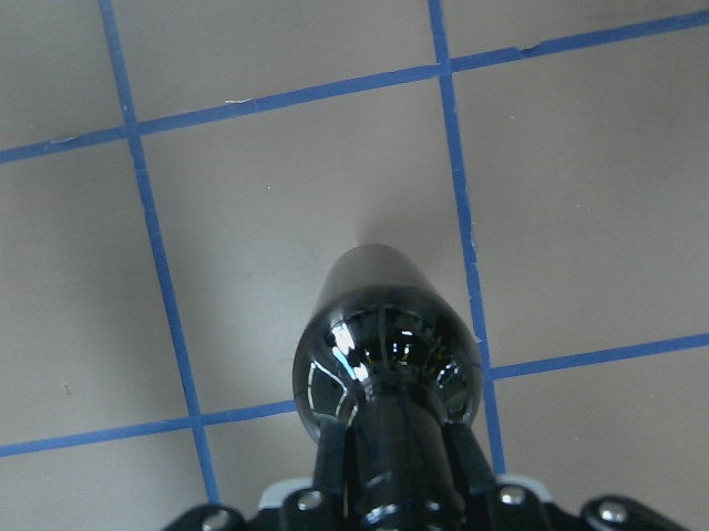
Could you figure out which of point x=366, y=357 and point x=263, y=123 is farther away? Point x=263, y=123
Tell me the distance from the camera to point x=137, y=34. Report lengths in centimetres. 38.3 cm
Is point x=207, y=340 out past 80 cm from the camera? No
How far does the camera sit from point x=48, y=273? Report lengths in centimetres. 41.2 cm
For this image, determine the depth of point x=141, y=301. Report lengths in centimetres. 41.3 cm
Give me the depth of point x=396, y=468. Report lengths in centimetres. 11.7 cm
